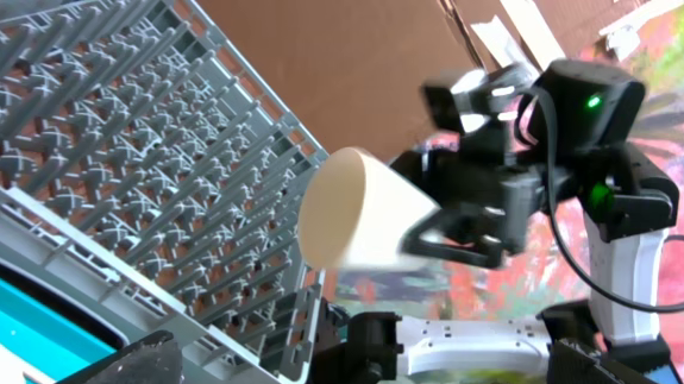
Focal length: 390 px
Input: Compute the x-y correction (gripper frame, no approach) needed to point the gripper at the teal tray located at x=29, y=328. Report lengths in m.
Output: In the end effector's frame, pointing the fingers straight at the teal tray located at x=29, y=328 calls for a shift of 0.289 m to the left and 0.161 m down.
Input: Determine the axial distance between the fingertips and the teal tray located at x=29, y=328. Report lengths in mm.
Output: Estimated 181 mm.
